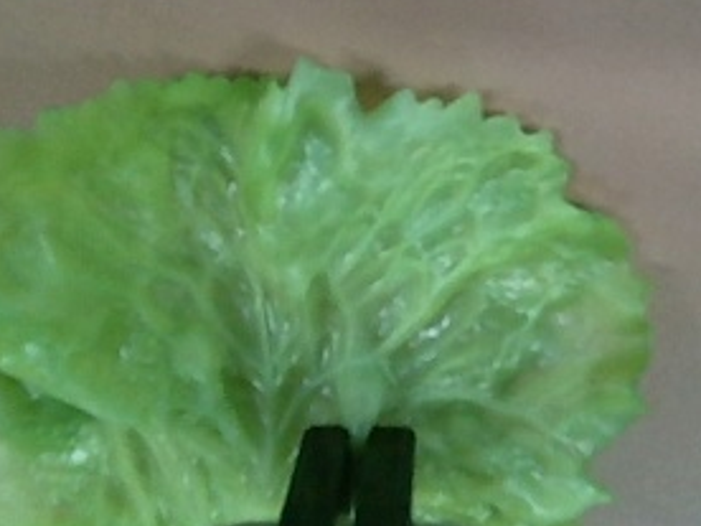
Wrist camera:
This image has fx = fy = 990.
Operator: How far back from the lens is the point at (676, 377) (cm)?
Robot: About 16.4 centimetres.
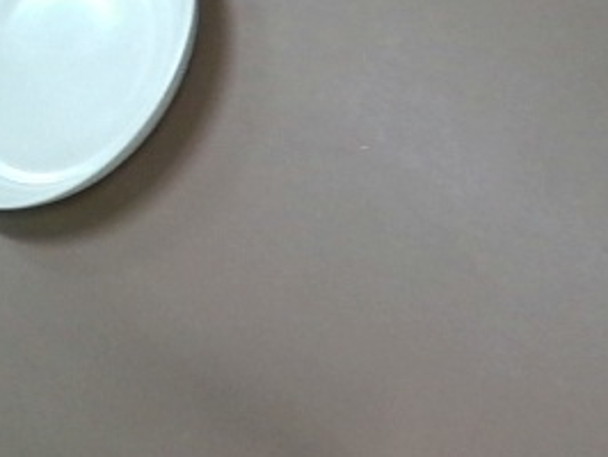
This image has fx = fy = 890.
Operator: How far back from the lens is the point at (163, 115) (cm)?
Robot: About 48.1 centimetres.
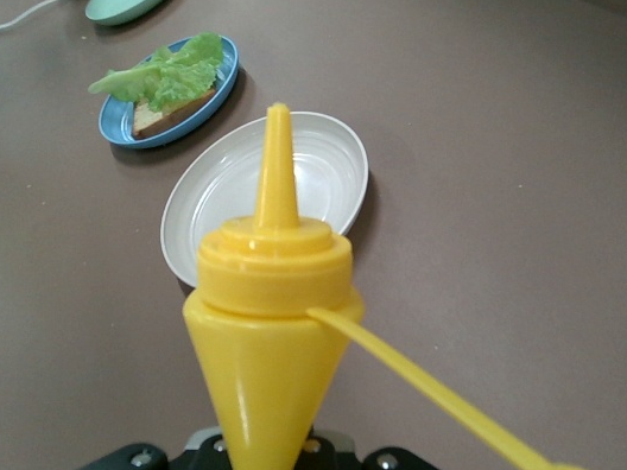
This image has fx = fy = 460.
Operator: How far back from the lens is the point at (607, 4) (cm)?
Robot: About 42.5 centimetres.
